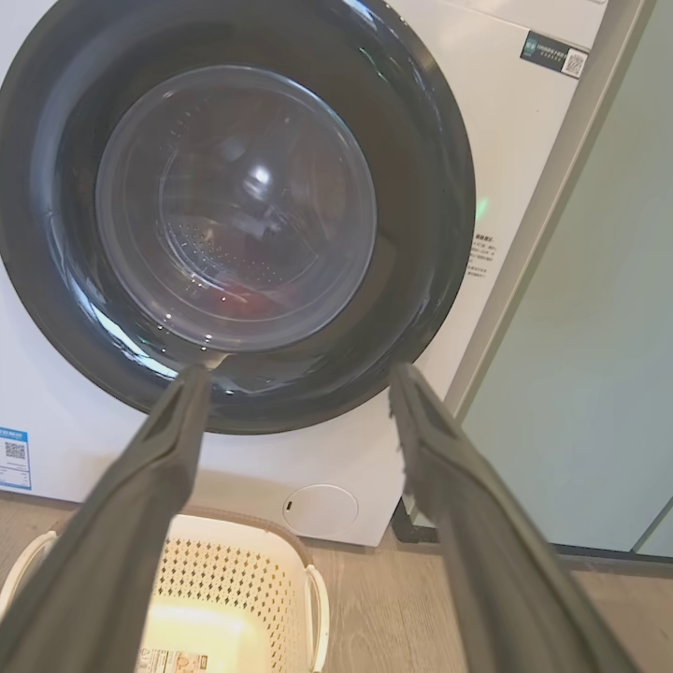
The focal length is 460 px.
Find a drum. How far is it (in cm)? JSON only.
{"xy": [203, 248], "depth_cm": 54.3}
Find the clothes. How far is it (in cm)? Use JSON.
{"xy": [246, 301], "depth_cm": 56.2}
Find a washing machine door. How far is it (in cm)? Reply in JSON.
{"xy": [235, 200], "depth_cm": 51.7}
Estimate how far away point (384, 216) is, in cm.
49.2
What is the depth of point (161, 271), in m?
0.553
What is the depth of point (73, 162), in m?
0.469
